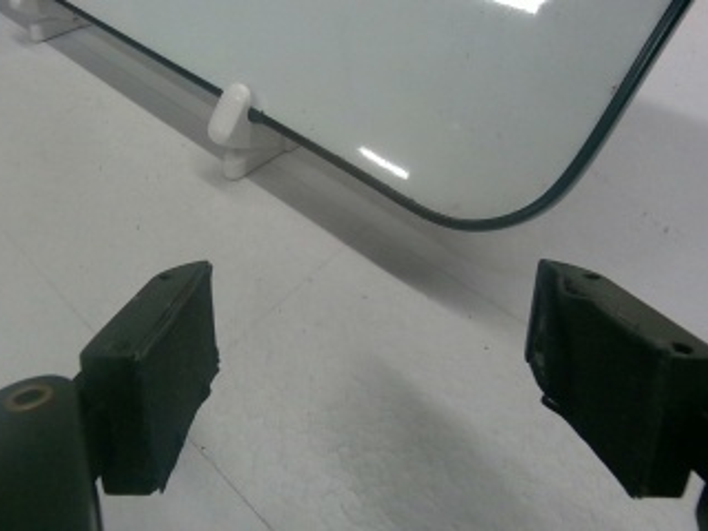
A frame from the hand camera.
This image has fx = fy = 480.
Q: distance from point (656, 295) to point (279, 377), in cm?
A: 12.6 cm
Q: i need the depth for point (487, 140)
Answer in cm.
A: 13.6 cm
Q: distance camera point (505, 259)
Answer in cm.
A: 17.0 cm
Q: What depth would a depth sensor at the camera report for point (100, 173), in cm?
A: 19.1 cm
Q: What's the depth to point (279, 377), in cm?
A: 14.0 cm
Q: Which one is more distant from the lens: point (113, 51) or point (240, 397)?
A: point (113, 51)
